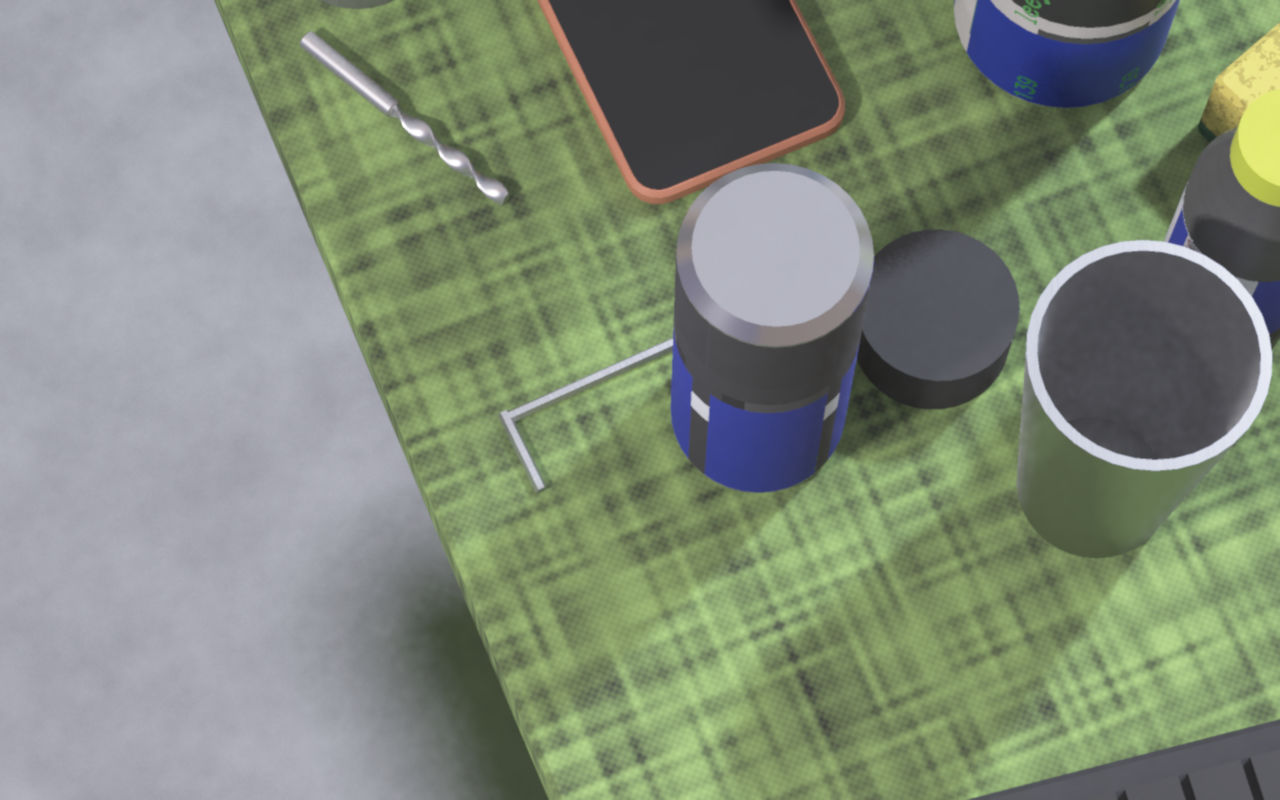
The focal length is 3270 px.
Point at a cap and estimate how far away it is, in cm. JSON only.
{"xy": [937, 319], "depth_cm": 98.4}
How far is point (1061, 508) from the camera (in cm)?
94.4
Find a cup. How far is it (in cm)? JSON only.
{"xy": [1133, 391], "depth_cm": 97.5}
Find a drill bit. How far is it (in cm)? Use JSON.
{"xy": [394, 110], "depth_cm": 102.9}
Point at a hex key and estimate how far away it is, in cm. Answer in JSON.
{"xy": [563, 394], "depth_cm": 99.9}
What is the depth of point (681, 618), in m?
0.98
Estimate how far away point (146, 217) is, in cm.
173.1
